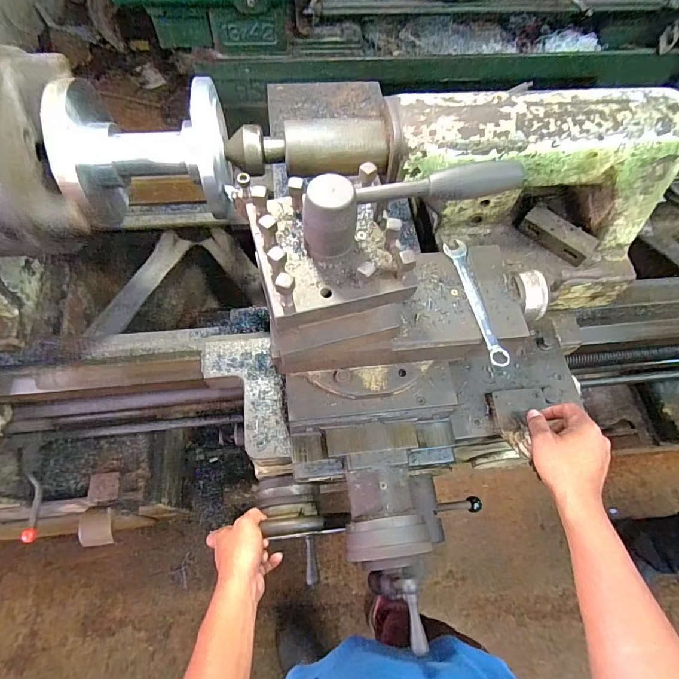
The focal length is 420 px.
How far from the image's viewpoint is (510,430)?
0.567 m

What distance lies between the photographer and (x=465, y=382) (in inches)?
24.20

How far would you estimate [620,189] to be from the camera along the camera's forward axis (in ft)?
1.973

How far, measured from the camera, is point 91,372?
0.629 m

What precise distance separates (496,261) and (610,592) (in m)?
0.383

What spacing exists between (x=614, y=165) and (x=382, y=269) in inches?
15.96

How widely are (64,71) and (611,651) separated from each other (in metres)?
0.805

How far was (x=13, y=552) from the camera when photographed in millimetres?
1263

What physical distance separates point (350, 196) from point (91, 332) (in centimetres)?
62.3

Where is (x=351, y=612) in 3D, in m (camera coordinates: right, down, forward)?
(0.036, 0.807, 1.245)

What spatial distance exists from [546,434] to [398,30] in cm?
195.1

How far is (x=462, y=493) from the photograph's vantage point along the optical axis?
141.4cm

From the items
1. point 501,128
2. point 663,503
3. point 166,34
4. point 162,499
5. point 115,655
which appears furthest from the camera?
point 166,34

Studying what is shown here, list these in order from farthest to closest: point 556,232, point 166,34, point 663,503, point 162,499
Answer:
point 166,34 → point 663,503 → point 162,499 → point 556,232

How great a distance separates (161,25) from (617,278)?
1826mm

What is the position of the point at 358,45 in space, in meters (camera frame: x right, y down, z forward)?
(0.083, -1.253, 1.791)

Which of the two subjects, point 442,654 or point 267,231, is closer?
point 267,231

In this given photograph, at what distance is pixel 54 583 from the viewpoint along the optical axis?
124.8cm

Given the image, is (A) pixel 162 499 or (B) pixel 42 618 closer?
(A) pixel 162 499

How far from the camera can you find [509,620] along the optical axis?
4.169 ft

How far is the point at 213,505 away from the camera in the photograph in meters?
1.347

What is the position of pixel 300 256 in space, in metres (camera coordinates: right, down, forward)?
(-0.038, -0.081, 0.408)

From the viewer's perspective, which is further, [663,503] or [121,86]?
[121,86]
